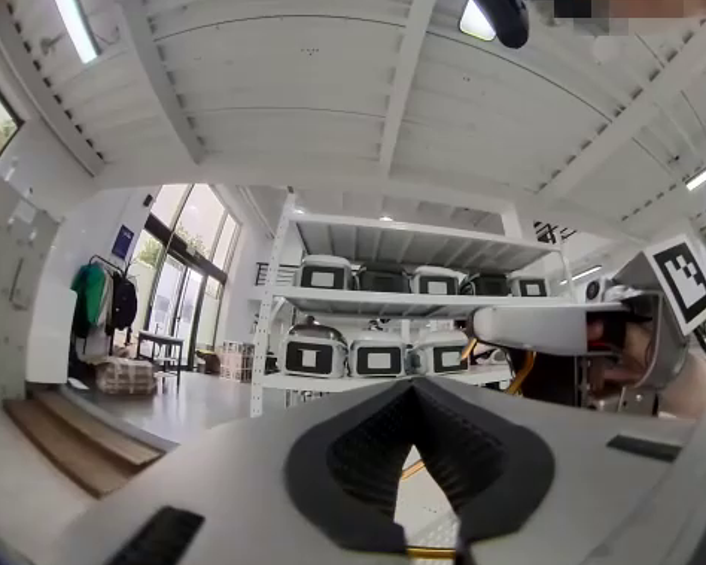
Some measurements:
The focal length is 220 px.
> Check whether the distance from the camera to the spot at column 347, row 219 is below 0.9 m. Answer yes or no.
No.
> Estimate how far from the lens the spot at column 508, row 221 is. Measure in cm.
189.5 cm.
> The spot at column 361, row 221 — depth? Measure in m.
1.205 m.
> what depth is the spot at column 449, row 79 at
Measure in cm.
108.0 cm.
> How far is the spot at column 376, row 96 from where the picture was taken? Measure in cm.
130.7 cm.
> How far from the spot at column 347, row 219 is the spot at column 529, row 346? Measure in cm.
116.1 cm.
